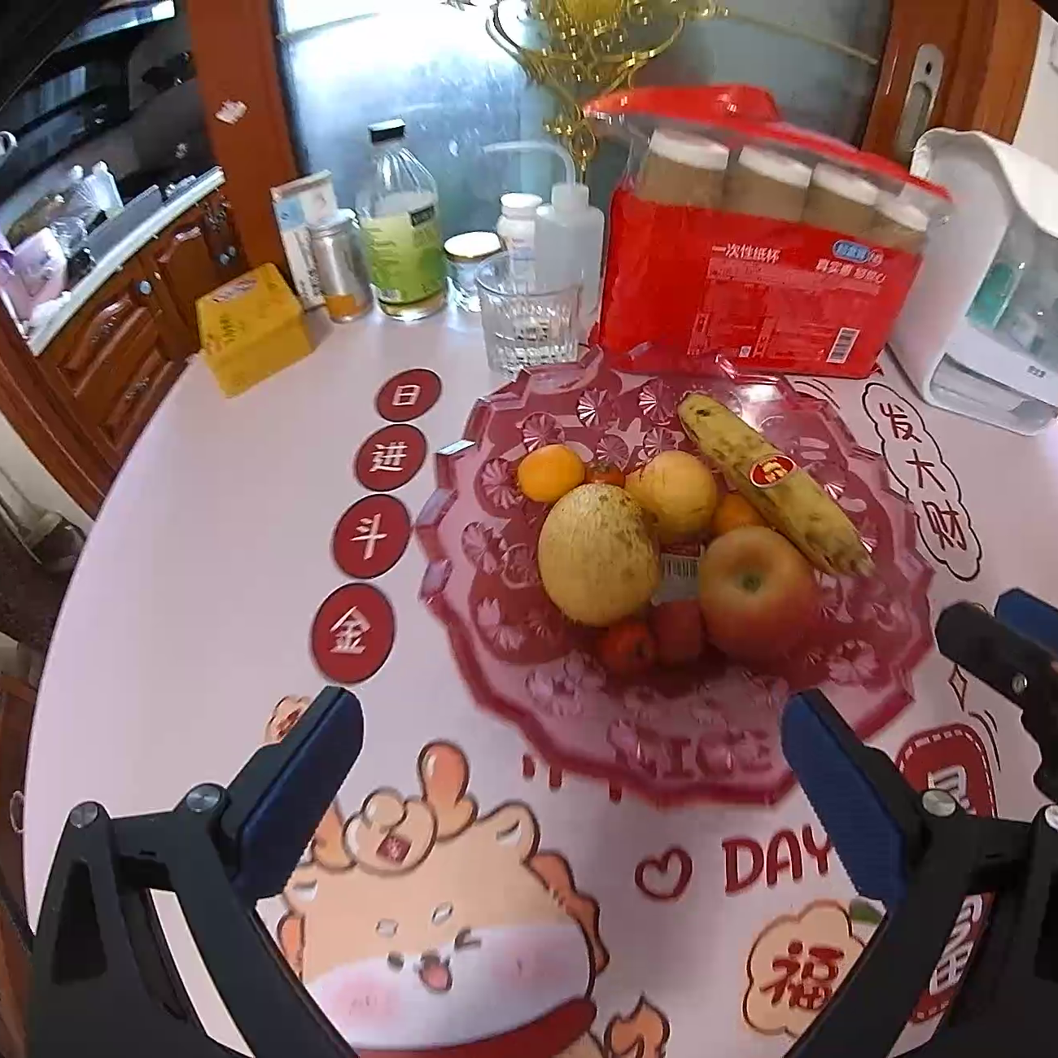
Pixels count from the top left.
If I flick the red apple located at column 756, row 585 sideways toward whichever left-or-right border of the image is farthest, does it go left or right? left
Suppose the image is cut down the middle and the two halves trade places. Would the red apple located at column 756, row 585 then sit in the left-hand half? yes
